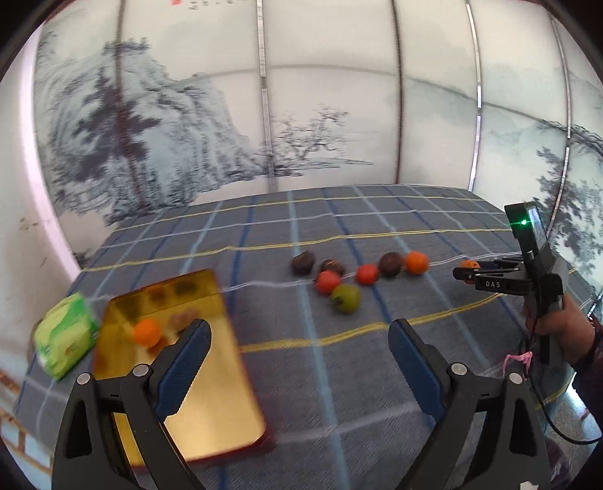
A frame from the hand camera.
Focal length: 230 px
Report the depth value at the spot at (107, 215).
about 0.664 meters
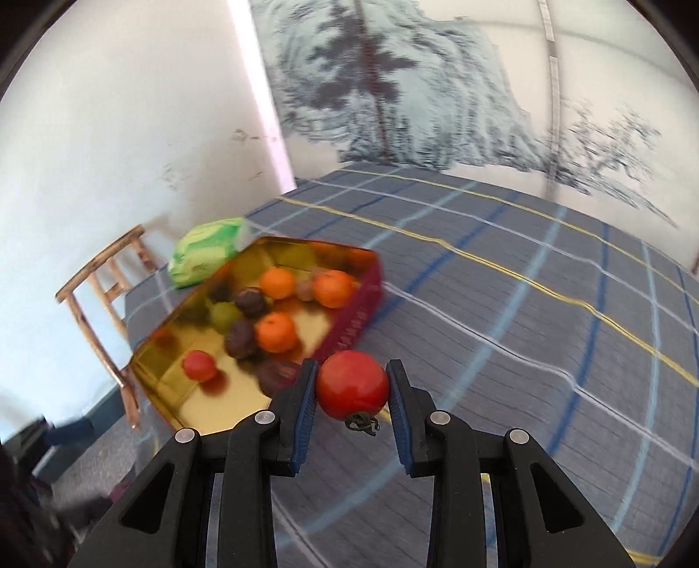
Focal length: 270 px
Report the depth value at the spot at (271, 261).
about 0.352 meters
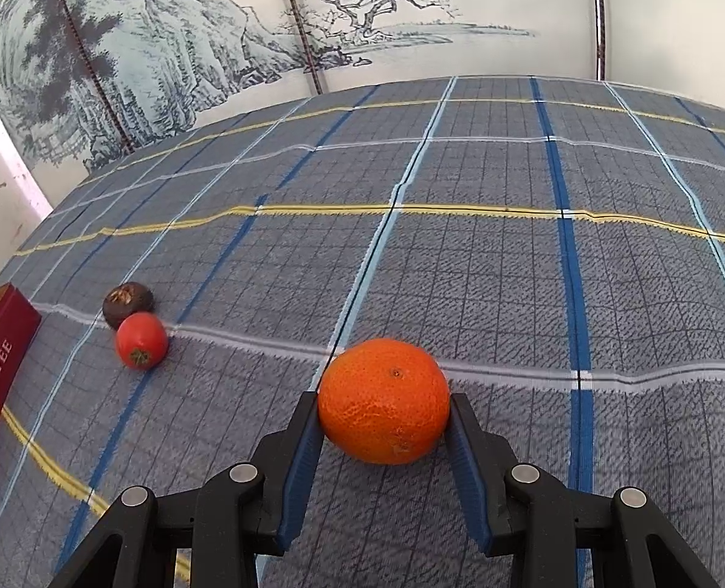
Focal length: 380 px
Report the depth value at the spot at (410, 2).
about 0.454 meters
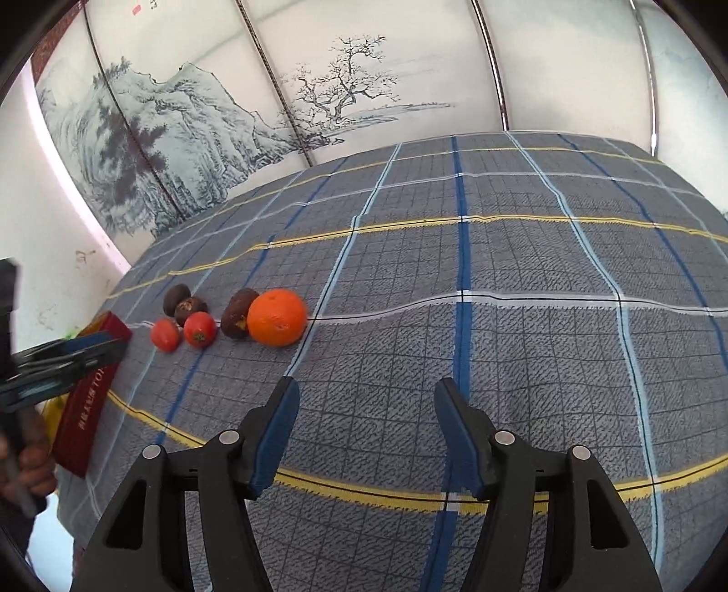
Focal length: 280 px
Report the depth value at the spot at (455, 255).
about 0.199 meters
